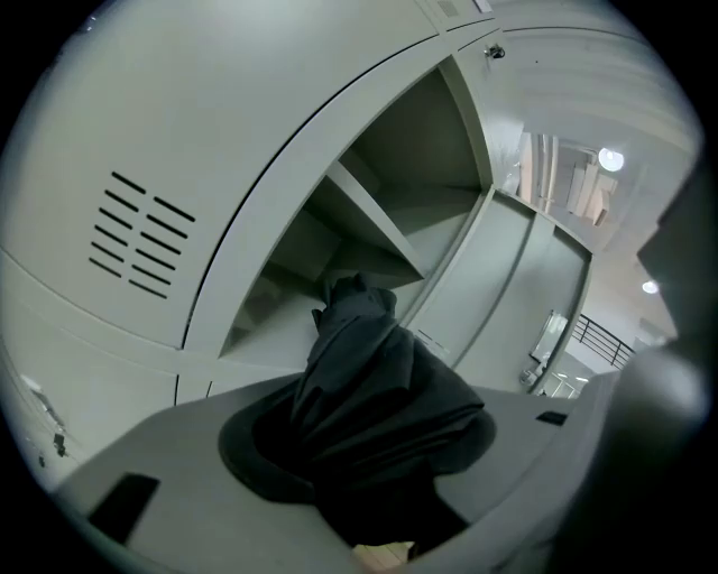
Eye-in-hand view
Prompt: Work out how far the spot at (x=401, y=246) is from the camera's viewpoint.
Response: 25.5cm

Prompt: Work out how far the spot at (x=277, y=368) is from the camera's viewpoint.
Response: 15.2cm

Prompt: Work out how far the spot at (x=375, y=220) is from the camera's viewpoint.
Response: 20.6cm

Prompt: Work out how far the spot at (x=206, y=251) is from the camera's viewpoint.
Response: 8.1cm

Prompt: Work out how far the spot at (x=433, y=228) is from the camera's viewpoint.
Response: 35.9cm

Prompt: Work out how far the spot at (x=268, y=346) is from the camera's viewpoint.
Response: 17.1cm

